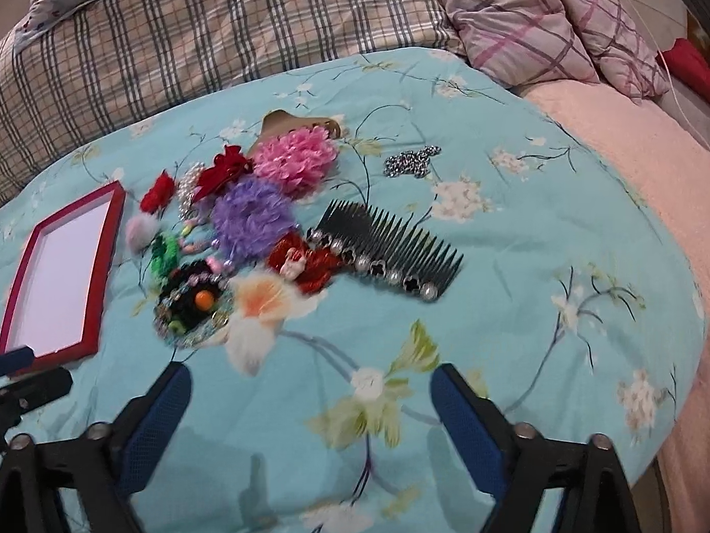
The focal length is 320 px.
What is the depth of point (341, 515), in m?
0.131
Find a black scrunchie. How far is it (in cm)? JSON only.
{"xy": [192, 305], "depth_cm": 23.3}
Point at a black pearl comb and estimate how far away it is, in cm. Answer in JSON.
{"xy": [392, 246], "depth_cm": 22.2}
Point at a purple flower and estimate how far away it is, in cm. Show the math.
Location: (251, 218)
Edges: (217, 250), (280, 191)
Apparent size = √((280 − 217)² + (250 − 191)²) = 86 px
Physical size ≈ 7.4 cm
Distance from the camera = focal length × physical size / apparent size = 320 × 7.4 / 86 = 27.5 cm
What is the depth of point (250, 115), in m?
0.423
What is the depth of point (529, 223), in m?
0.214
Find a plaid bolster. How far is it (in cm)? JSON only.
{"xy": [200, 43], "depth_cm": 44.5}
